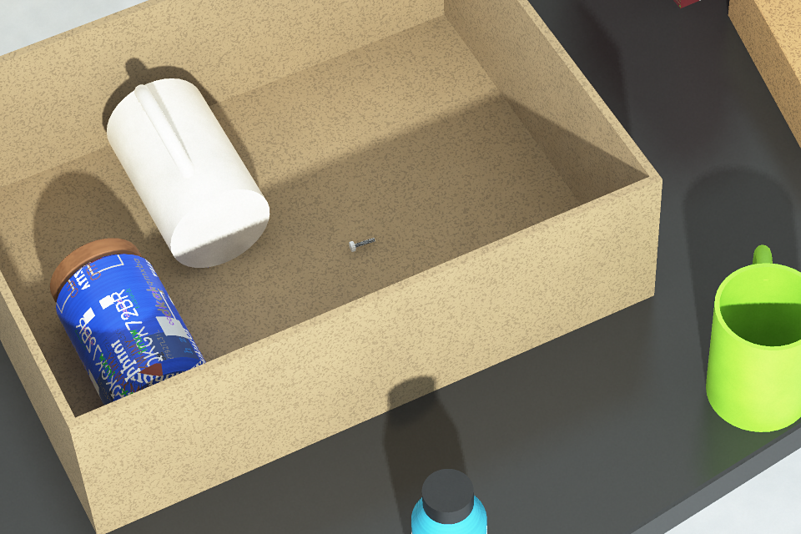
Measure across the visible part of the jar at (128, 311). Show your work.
Physical size: about 6.9 cm
Edges: (71, 341), (166, 292)
Size in pixels = sqrt((166 - 71)^2 + (341 - 292)^2) = 107 px
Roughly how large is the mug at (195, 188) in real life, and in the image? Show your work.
Physical size: about 13.2 cm
Edges: (135, 89), (237, 256)
Size in pixels = sqrt((237 - 135)^2 + (256 - 89)^2) = 196 px
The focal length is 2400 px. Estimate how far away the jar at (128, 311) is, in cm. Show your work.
Distance from the camera = focal length * physical size / size in pixels = 2400 * 6.9 / 107 = 154.8 cm
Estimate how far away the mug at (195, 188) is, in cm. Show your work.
Distance from the camera = focal length * physical size / size in pixels = 2400 * 13.2 / 196 = 161.6 cm
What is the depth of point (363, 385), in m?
1.516
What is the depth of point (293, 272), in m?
1.619
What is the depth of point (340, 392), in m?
1.510
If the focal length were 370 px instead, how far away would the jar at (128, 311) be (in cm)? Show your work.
Distance from the camera = focal length * physical size / size in pixels = 370 * 6.9 / 107 = 23.9 cm
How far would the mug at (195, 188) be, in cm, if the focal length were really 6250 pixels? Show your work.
Distance from the camera = focal length * physical size / size in pixels = 6250 * 13.2 / 196 = 420.9 cm
